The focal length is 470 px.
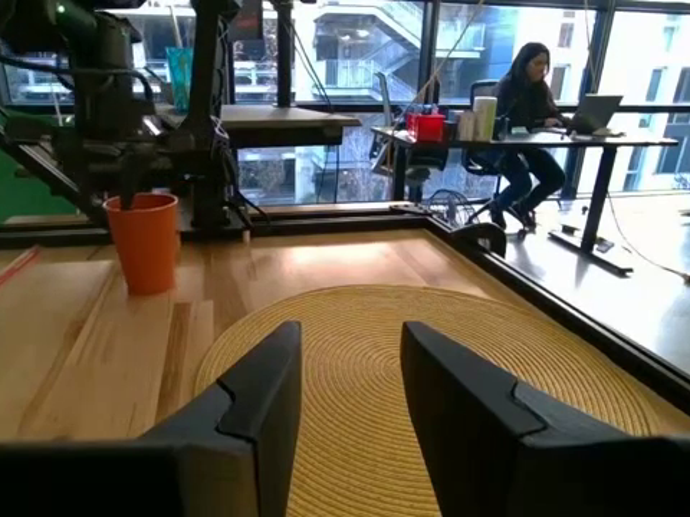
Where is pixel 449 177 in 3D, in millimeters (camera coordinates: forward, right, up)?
(3601, 784, 615)

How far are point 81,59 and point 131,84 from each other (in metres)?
0.050

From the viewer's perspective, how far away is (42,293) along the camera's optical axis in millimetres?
522

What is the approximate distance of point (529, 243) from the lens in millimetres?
3390

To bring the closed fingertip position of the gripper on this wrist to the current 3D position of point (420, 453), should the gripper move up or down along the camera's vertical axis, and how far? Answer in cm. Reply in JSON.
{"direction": "down", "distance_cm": 11.1}

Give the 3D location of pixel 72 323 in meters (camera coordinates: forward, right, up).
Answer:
(0.460, -0.280, -0.067)

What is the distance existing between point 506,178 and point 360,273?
10.424 feet

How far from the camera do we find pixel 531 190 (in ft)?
11.433

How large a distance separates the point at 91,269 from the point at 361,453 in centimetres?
46.1

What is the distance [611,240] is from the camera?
342.2 centimetres

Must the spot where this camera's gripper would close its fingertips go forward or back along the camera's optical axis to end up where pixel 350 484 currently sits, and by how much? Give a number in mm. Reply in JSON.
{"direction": "forward", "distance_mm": 178}

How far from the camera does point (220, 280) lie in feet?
1.895

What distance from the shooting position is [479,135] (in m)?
2.450

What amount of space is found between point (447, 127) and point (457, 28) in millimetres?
1613

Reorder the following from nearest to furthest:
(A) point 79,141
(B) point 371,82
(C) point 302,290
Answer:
1. (A) point 79,141
2. (C) point 302,290
3. (B) point 371,82

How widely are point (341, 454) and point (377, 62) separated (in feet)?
11.869

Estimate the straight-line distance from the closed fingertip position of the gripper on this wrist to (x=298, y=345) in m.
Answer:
0.019

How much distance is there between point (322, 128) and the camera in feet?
3.732

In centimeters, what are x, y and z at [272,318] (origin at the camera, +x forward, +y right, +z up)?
(48.6, -7.6, -6.3)

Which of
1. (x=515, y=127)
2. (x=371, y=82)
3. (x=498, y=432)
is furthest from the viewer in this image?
(x=371, y=82)

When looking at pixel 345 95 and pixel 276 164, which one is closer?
pixel 276 164

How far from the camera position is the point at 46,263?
0.604 metres

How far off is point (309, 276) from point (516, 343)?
0.260 meters

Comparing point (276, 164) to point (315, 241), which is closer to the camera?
point (315, 241)

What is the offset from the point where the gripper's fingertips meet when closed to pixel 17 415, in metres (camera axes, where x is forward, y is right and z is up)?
(0.221, -0.248, -0.099)

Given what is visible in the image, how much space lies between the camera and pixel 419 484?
29.1 cm

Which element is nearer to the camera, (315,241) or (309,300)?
(309,300)
